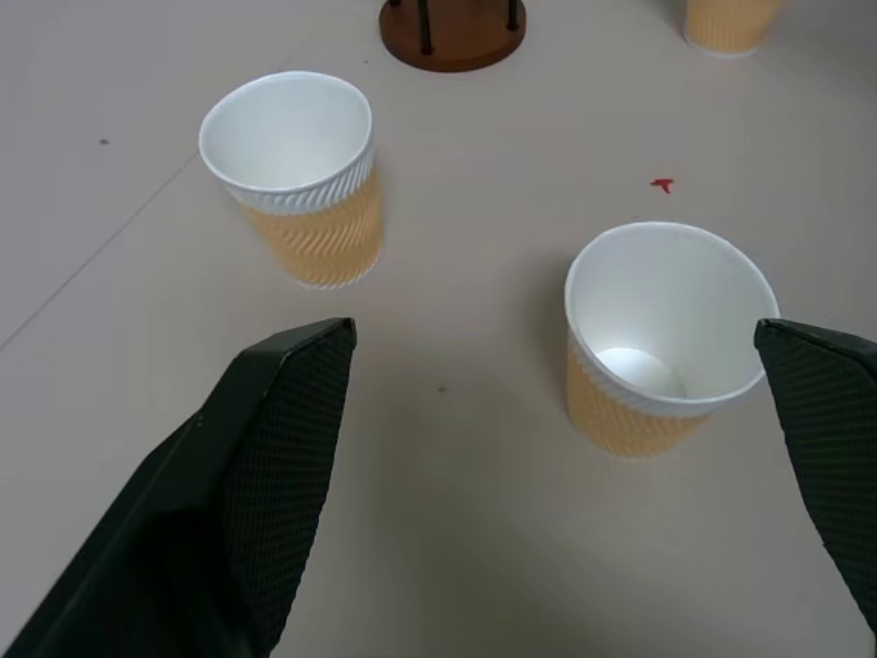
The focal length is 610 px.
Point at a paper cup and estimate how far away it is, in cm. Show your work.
Position in the image: (287, 143)
Endpoints: (249, 82), (378, 254)
Size in the image = sqrt((378 - 249)^2 + (254 - 82)^2) = 215 px
True size: about 10.0 cm
Distance = focal length * true size / size in the image = 610 * 10.0 / 215 = 28.4 cm
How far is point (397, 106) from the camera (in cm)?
38.7
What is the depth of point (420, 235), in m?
0.331
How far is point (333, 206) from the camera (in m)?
0.255
